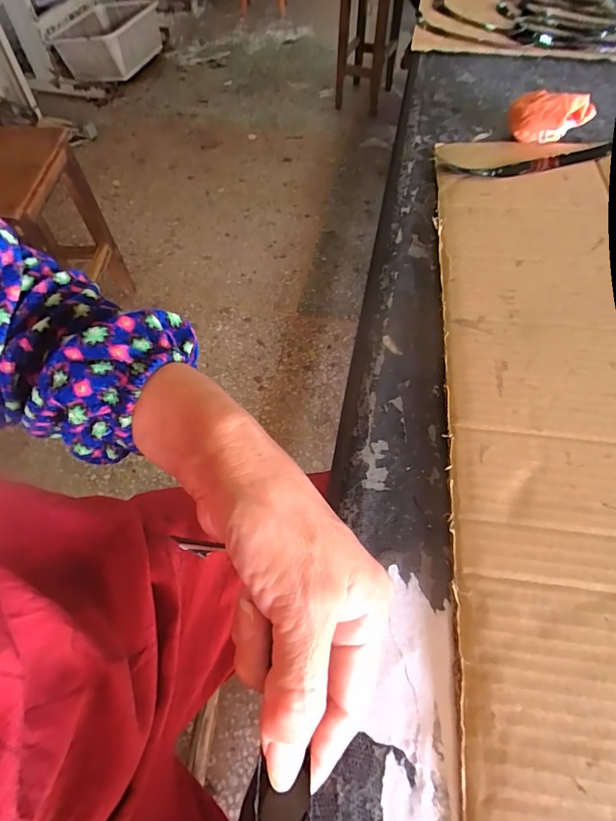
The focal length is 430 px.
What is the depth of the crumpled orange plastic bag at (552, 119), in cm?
46.6
